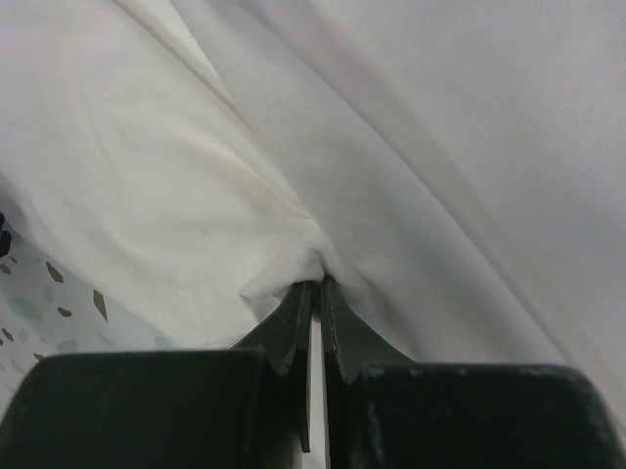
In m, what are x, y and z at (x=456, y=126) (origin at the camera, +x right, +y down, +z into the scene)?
(0.042, -0.035, 0.119)

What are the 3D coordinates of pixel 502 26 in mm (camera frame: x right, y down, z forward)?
(51, -60, 106)

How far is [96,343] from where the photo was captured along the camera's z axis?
8.57 inches

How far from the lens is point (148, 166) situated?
0.151 metres

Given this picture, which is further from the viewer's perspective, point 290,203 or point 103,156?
point 103,156

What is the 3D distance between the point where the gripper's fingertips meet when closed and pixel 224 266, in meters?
0.037

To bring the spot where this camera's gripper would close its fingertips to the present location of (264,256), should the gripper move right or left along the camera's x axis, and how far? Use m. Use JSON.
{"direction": "left", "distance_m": 0.020}

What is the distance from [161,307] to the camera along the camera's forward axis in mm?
164

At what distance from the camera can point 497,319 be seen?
0.132 meters

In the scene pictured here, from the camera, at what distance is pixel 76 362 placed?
0.110 feet

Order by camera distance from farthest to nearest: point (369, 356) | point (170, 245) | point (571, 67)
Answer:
point (170, 245) → point (571, 67) → point (369, 356)

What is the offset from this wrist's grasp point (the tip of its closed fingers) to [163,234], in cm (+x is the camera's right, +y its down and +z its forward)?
(-6.2, -2.0, 0.6)

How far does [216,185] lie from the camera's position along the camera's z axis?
0.142 metres

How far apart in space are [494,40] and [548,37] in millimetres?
14

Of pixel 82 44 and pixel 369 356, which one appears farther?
pixel 82 44

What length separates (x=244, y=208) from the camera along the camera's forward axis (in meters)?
0.141

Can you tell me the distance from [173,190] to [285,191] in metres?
0.047

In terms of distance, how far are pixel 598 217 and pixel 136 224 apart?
16.7 cm

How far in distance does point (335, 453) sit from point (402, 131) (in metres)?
0.095

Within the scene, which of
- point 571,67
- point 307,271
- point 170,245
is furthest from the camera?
point 170,245

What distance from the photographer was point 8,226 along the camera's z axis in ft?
0.668

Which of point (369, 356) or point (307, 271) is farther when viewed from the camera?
point (307, 271)

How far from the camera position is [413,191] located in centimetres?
12.2

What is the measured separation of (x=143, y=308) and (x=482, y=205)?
14.3cm

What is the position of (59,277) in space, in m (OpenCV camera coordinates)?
(-0.142, 0.020, 0.206)

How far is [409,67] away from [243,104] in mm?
55

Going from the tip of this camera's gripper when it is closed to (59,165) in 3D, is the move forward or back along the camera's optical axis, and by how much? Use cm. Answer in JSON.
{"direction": "forward", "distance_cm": 2.1}
